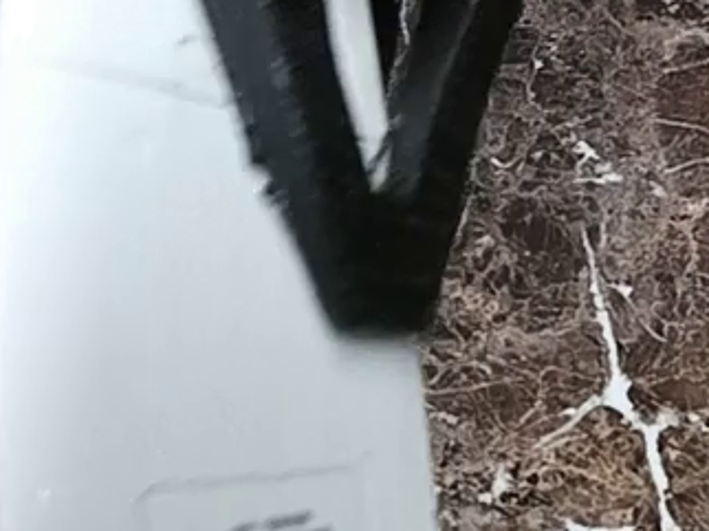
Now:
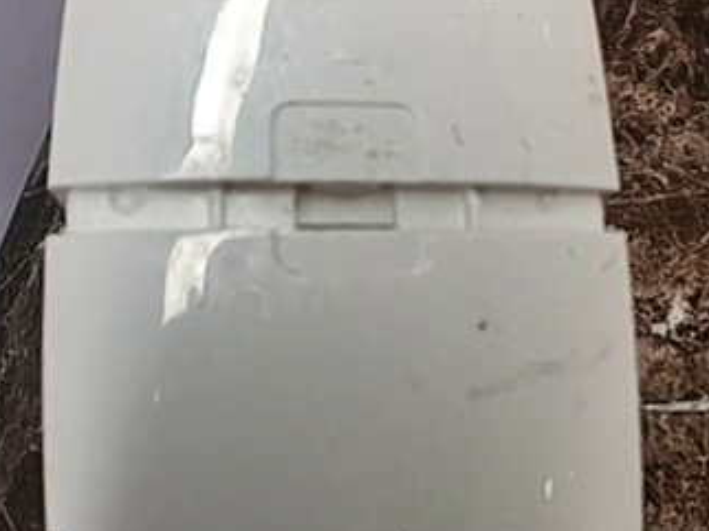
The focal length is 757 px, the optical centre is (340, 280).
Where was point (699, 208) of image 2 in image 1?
[518, 393]
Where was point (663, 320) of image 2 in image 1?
[489, 490]
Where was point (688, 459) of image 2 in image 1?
out of view
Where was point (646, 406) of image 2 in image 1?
out of view
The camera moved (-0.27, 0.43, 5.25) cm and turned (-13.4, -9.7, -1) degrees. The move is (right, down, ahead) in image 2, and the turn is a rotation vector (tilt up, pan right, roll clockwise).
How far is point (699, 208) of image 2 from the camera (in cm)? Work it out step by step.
Same point in image 1: (518, 393)
Lens distortion: too large to triangulate
Depth by eye: about 28.2 cm
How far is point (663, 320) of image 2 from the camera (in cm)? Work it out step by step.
Same point in image 1: (489, 490)
Lens distortion: too large to triangulate
Depth by eye: about 27.1 cm
